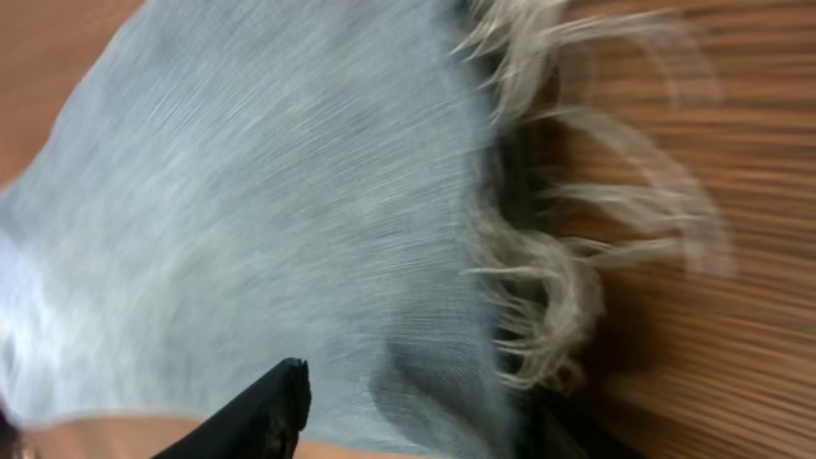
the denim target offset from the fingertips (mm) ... left 59, up 18, forward 62
